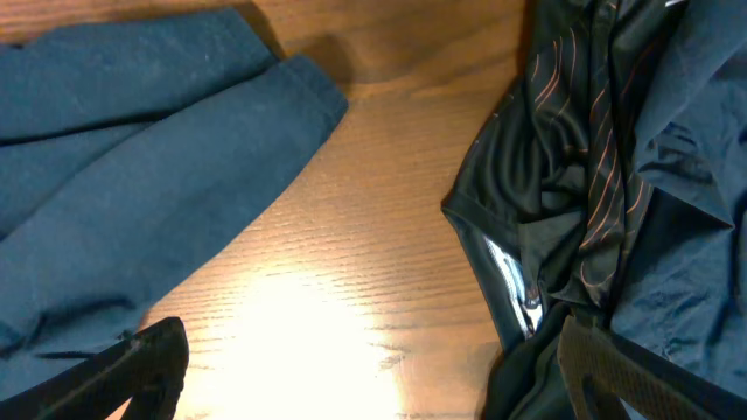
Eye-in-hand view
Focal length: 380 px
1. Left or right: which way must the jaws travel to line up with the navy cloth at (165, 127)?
Should be left.
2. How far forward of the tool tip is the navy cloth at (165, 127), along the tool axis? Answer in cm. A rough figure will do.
17 centimetres.
